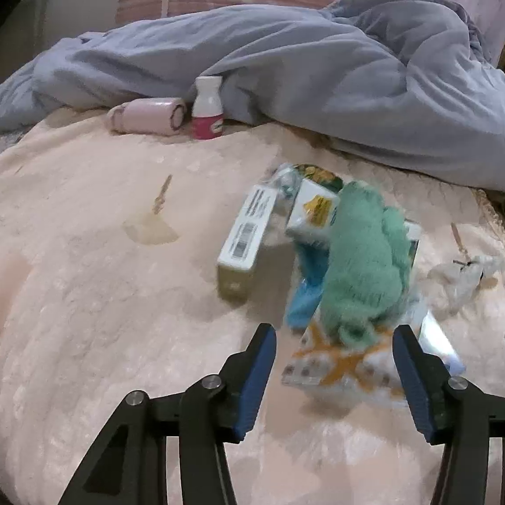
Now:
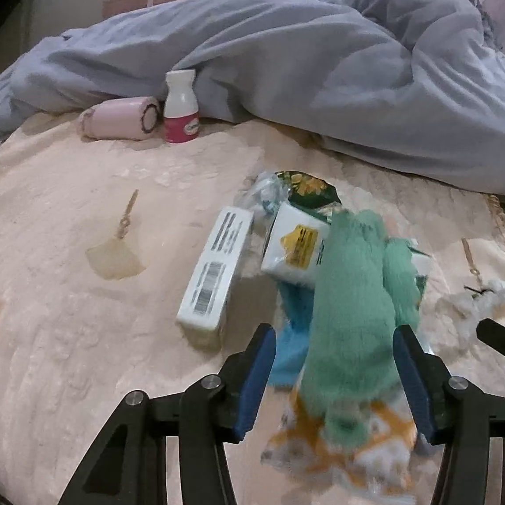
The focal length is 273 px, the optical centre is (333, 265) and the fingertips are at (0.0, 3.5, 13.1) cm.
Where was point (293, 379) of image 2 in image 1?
[308, 320]
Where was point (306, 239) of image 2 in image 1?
[322, 206]
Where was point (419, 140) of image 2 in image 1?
[414, 140]
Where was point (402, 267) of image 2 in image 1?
[397, 226]
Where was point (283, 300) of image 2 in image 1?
[300, 261]
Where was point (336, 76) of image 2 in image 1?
[343, 87]
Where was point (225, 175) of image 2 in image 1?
[248, 166]
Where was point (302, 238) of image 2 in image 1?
[320, 205]
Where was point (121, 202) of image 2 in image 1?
[155, 185]
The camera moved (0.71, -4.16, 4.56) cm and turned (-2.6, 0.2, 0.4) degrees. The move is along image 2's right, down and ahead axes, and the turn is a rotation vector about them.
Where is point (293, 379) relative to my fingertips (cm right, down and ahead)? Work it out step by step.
Same point in image 1: (308, 320)
Lens distortion: too large to triangulate
Estimated depth ≈ 17.6 cm
Right of the camera ≈ -2.8 cm
Down from the camera ≈ 7.9 cm
Offset = (right, down, depth) - fingertips = (-2.8, 7.9, 17.6) - (0.0, 3.5, 13.1) = (-2.8, 4.4, 4.5) cm
If I closed now, would that point be between the fingertips? no
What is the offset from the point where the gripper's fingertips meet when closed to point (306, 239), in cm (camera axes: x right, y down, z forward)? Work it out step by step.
Same point in image 1: (322, 206)
Lens distortion: small
Corrected for the turn = (322, 206) rotated by (2.6, -0.2, -0.4) degrees = (320, 193)
Shift in y = 193 - 239 = -46 px
Pixels from centre = 193 - 265 = -72 px
Depth = (focal length × move down - pixels from centre × move ahead) / shift = (273 × (-4.16) - (-72) × 4.56) / (-46) = (-1135.68 - (-328.32)) / (-46) = -807.36 / (-46) = 17.6 cm
Right of the camera = (x - centre x) × depth / focal length = (306 - 333) × 17.6 / 273 = -1.7 cm
Down from the camera = (y - centre y) × depth / focal length = (239 - 265) × 17.6 / 273 = -1.7 cm
Offset = (right, down, depth) - fingertips = (-1.7, -1.7, 17.6) - (0.0, 3.5, 13.1) = (-1.7, -5.2, 4.5) cm
If I closed now, would that point be between the fingertips? no
